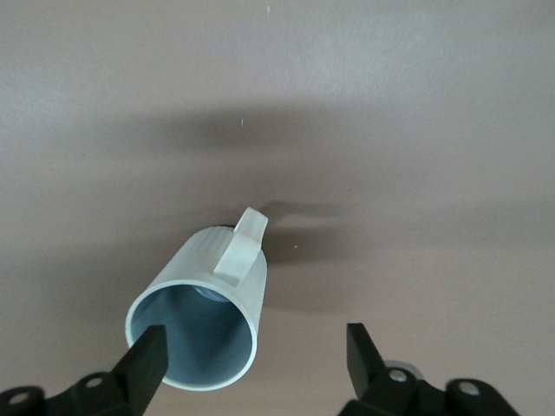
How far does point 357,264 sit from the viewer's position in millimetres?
294

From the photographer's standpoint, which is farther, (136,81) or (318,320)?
(318,320)

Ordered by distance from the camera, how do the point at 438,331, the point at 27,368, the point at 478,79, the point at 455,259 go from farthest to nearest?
the point at 27,368 > the point at 438,331 > the point at 455,259 > the point at 478,79

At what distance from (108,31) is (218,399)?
354 mm

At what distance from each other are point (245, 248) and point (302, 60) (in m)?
0.143

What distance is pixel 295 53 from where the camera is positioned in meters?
0.245

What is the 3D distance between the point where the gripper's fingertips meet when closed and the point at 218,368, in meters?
0.082

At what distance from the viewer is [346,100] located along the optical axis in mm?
253

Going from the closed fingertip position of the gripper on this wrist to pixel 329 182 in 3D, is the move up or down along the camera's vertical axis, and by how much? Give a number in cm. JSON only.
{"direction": "up", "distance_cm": 8.2}

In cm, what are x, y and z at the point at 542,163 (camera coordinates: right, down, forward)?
(20.4, -3.6, 25.8)

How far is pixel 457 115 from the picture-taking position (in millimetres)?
251

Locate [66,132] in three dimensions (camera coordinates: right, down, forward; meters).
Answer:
(-0.175, -0.064, 0.273)

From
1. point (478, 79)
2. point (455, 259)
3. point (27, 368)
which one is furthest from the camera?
point (27, 368)

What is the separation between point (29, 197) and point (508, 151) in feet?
1.314

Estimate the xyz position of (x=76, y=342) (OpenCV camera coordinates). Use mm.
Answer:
(-207, 136, 339)

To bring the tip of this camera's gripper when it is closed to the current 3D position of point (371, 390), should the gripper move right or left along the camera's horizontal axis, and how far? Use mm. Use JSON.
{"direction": "right", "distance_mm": 38}

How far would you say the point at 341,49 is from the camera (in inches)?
9.54

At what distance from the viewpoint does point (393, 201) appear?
0.274 metres

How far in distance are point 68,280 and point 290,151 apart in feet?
0.798

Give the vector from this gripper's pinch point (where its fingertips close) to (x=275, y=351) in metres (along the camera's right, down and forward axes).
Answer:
(0.007, 0.079, 0.163)

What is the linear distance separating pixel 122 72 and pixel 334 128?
0.554ft

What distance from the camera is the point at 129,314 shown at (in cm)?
20.8

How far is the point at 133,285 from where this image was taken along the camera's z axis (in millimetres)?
314

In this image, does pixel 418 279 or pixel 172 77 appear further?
pixel 418 279

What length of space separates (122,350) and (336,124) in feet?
0.992

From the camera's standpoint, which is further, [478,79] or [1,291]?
[1,291]

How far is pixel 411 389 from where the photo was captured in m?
0.100
